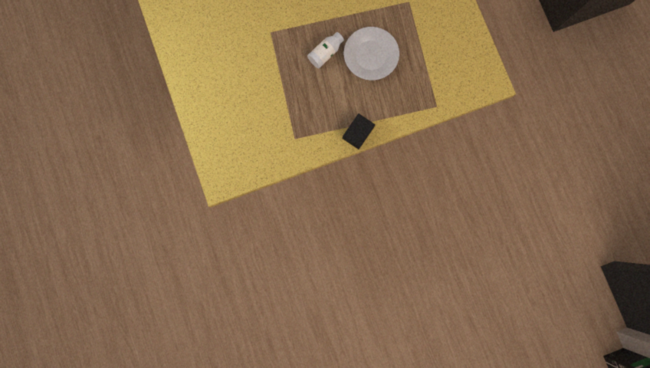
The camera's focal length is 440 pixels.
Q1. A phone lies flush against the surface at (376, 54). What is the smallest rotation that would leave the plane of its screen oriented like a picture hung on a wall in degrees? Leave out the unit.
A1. 90

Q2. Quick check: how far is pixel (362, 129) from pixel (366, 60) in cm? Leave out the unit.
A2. 20.9

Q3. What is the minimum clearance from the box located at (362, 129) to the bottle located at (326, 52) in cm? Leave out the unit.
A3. 16.7

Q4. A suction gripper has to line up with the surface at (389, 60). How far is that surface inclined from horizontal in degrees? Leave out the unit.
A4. 23

